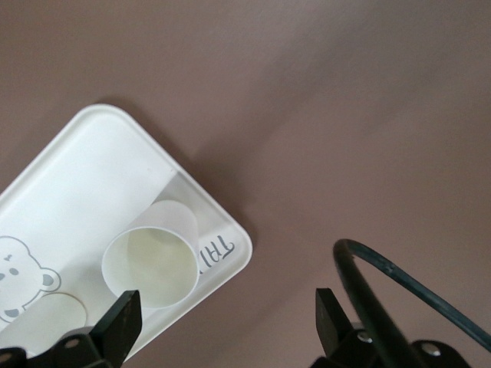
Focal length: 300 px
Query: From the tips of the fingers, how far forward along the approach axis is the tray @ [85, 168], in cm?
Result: about 13.2 cm
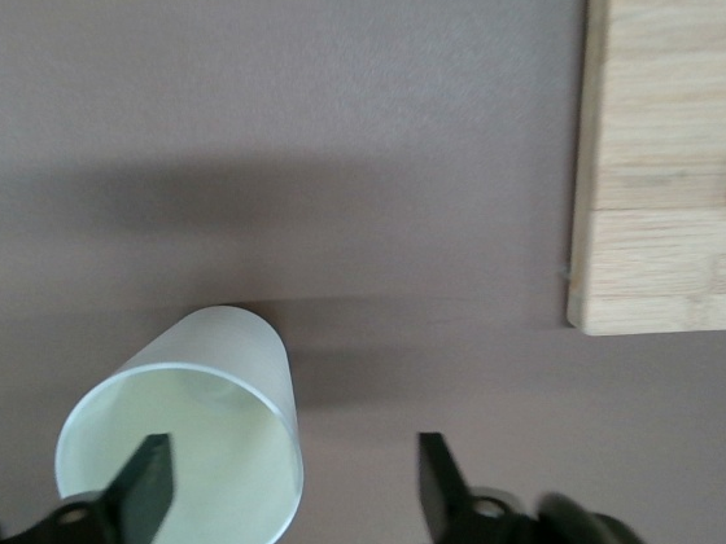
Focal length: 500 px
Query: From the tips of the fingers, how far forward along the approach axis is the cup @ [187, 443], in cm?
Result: about 3.8 cm
